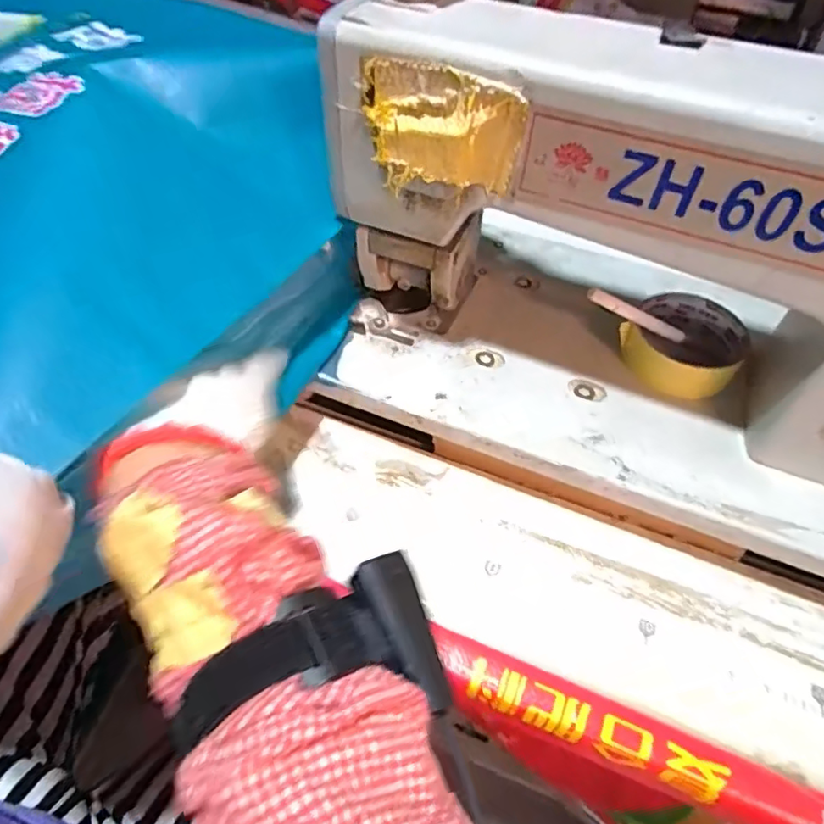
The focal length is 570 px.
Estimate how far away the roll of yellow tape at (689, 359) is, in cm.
41.6
